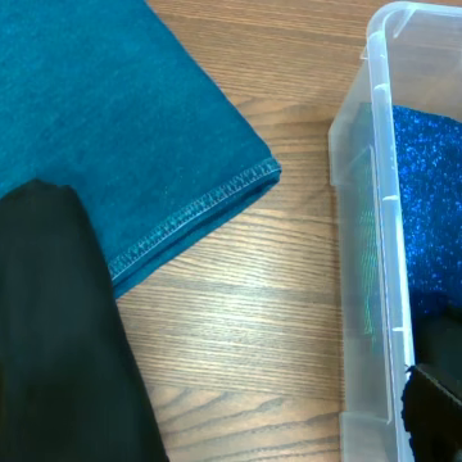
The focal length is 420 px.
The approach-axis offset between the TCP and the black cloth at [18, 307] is 16.5 cm.
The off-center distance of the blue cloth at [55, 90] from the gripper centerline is 12.4 cm to the left.
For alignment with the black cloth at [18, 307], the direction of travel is left.
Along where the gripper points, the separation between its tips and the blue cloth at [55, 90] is 29.8 cm.
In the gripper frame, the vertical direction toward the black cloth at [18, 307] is down.
